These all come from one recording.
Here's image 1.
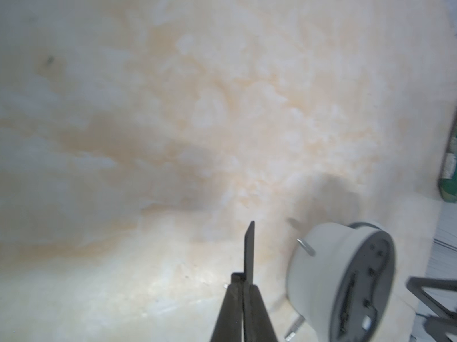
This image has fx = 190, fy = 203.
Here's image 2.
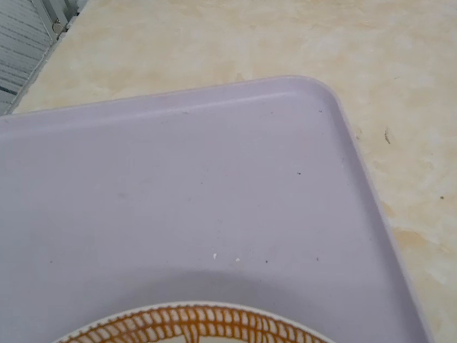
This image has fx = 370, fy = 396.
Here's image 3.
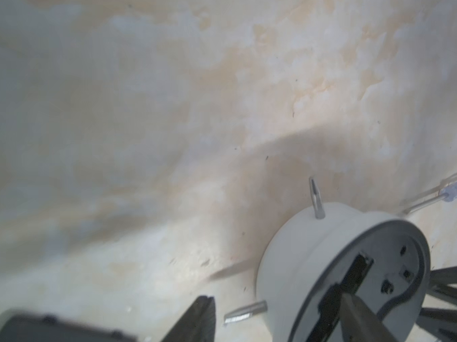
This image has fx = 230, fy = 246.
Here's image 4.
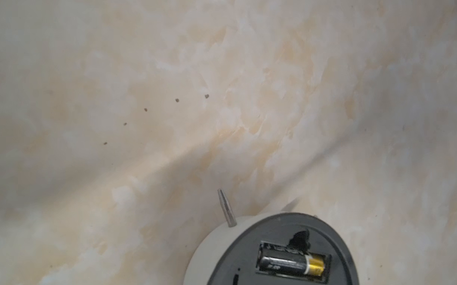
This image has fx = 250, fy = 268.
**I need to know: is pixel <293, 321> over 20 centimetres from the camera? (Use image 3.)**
Nope

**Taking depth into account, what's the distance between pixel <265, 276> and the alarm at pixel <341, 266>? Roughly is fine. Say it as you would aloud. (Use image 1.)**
Six centimetres

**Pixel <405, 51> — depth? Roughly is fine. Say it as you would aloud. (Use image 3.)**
Fourteen centimetres

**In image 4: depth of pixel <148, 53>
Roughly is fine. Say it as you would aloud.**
Seventeen centimetres

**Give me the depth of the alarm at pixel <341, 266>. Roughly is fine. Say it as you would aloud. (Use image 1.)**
Fifteen centimetres

